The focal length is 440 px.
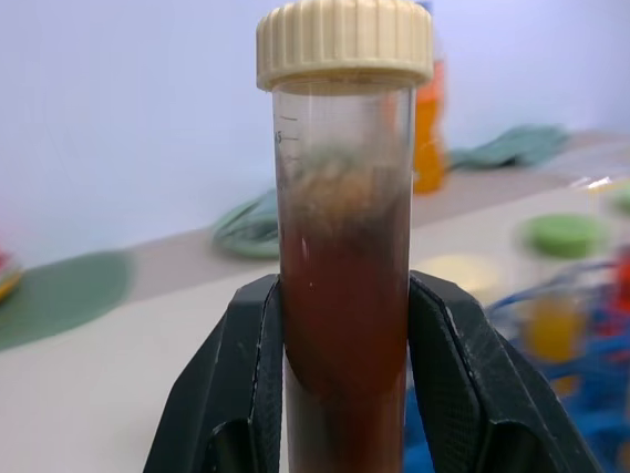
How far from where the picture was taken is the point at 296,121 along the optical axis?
78 millimetres

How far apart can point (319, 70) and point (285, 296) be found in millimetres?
43

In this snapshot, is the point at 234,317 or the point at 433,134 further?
the point at 433,134

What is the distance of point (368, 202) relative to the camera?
7.9 centimetres

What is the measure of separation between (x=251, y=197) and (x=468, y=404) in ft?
2.008

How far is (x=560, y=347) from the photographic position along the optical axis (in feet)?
0.774

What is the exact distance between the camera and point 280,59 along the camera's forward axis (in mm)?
74

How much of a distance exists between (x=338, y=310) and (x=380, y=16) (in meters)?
0.051

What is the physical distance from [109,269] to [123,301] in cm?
10.8

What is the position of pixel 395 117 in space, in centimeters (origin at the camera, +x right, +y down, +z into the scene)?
(1.4, -2.1, 7.8)

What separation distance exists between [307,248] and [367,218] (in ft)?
0.041

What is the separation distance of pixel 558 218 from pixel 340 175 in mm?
191

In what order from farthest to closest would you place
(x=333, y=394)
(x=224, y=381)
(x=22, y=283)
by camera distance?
(x=22, y=283) > (x=333, y=394) > (x=224, y=381)

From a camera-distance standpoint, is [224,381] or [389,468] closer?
[224,381]

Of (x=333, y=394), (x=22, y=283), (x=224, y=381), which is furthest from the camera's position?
(x=22, y=283)

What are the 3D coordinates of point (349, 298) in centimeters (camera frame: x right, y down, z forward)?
(0.6, 1.2, 8.1)

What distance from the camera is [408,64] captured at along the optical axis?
0.073 meters

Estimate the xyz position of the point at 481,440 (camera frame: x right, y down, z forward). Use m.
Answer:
(0.022, 0.028, 0.058)

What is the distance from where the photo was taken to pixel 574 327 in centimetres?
23.4

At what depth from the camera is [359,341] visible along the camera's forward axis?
3.27 inches

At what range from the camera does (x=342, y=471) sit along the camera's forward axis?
9.1 centimetres

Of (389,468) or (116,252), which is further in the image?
(116,252)

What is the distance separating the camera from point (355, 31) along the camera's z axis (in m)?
0.069
